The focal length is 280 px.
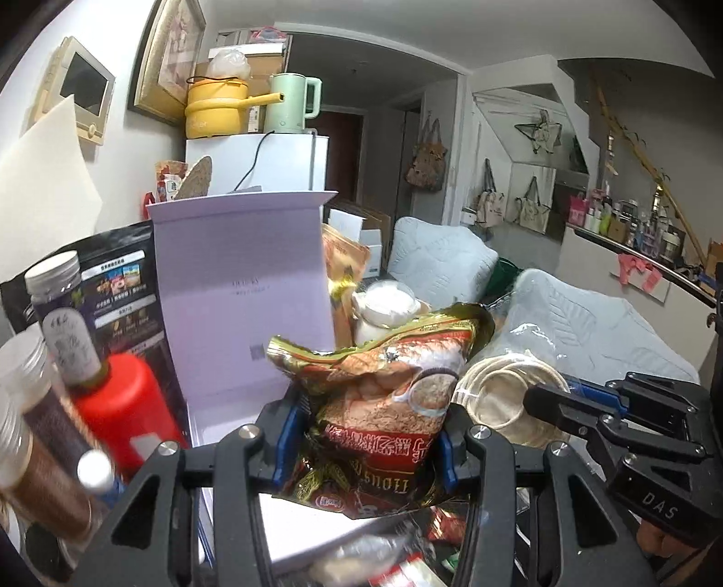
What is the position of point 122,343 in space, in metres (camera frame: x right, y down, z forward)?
(-0.269, 0.052, 0.227)

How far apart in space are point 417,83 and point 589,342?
258.0 centimetres

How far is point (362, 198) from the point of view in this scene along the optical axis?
3.804 meters

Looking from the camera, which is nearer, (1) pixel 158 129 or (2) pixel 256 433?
(2) pixel 256 433

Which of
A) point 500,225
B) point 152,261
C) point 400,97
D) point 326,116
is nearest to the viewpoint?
point 152,261

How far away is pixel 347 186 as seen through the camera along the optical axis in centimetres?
377.2

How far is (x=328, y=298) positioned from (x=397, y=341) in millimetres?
304

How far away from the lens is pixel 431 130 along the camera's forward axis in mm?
2081

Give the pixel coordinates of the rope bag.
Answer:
(505, 394)

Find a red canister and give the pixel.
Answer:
[121,404]

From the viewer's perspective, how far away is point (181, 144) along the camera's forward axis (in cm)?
84.8

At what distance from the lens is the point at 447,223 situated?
6.452 ft

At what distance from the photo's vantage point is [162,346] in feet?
0.912

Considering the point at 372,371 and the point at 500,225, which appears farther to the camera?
the point at 500,225

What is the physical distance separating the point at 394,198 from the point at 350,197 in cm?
91.3

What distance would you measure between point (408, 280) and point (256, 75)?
1.008 metres

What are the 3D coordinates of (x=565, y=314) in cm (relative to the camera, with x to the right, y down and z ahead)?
(39.3, 3.6, 43.6)

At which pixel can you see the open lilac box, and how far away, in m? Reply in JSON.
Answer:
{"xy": [244, 288], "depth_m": 0.323}

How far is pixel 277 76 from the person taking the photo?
2.464ft

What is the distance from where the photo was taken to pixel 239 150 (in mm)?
798
